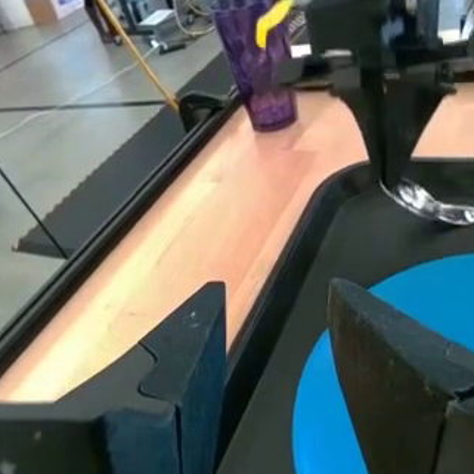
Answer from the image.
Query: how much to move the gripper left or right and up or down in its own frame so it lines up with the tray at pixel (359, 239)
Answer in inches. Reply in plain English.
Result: In the end effector's frame, pointing the fingers straight at the tray at pixel (359, 239) calls for a shift of 3.8 inches to the right and 3.8 inches down.
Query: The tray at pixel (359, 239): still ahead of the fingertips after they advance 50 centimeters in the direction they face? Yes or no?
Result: no
